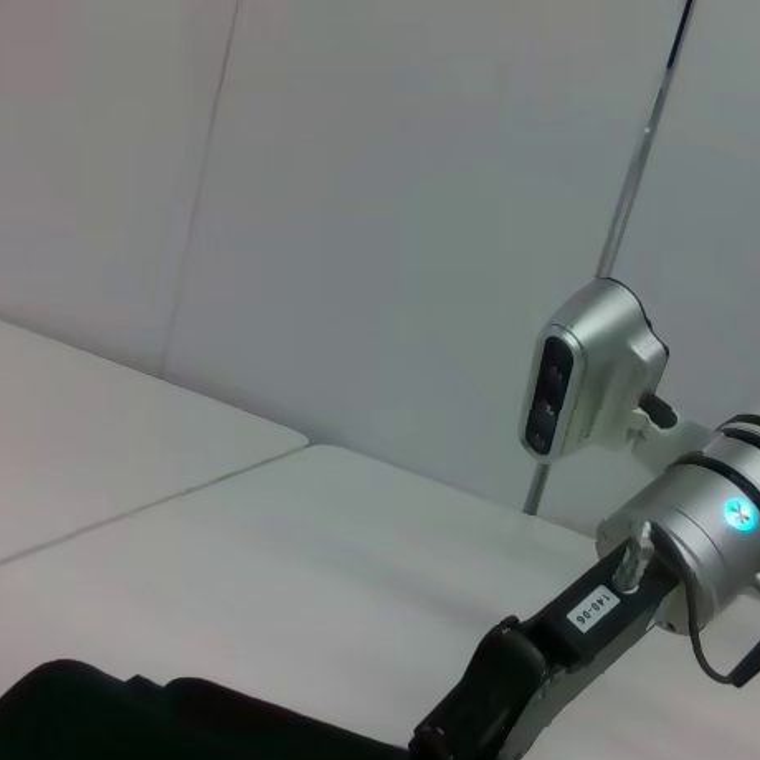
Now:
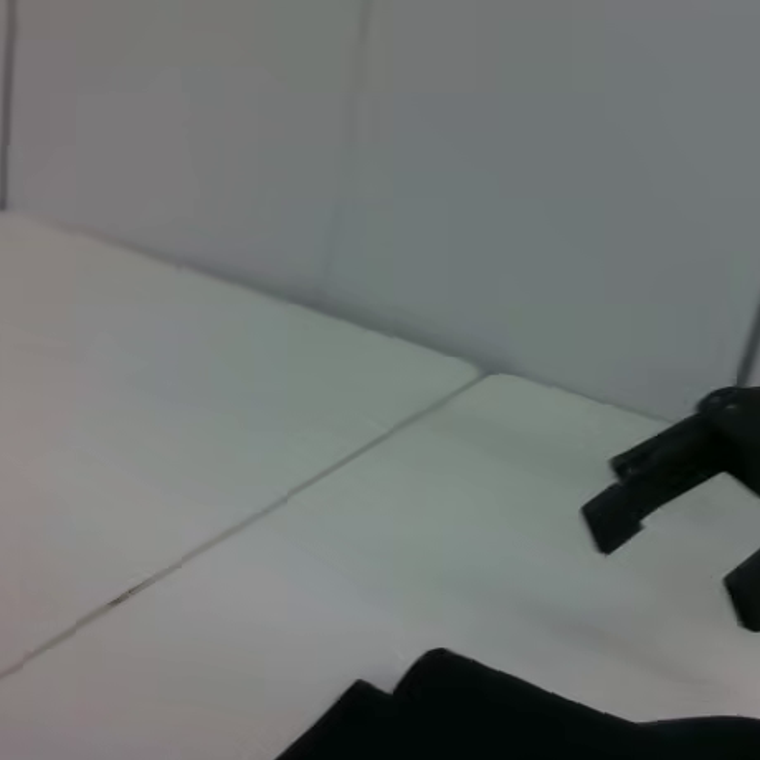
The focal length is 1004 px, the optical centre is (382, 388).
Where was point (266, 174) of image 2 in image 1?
[117, 244]
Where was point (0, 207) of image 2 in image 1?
out of view
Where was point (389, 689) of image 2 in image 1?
[173, 685]
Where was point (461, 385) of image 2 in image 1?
[290, 449]
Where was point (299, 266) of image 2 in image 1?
[144, 334]
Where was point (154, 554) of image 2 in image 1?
out of view
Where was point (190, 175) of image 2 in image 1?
[42, 241]
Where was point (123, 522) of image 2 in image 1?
out of view
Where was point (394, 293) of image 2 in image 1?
[234, 363]
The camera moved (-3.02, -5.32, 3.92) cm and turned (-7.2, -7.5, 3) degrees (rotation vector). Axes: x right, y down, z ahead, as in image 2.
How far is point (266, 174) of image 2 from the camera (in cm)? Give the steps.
Same point in image 1: (117, 244)
Lens distortion: small
With the camera's turn undone = (117, 244) rotated by (7.2, 7.5, -3) degrees = (238, 128)
Parallax in y = 128 − 174 = -46 px
Pixels from centre = 128 − 388 = -260 px
Depth = (focal length × move down − pixels from centre × move ahead) ÷ parallax = (1004 × (-5.32) − (-260) × 3.92) ÷ (-46) = (-5341.28 − (-1019.2)) ÷ (-46) = -4322.08 ÷ (-46) = 94.0 cm
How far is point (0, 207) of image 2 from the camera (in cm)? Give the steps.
Same point in image 1: out of view, so can't triangulate
Depth by eye ≈ 106.7 cm
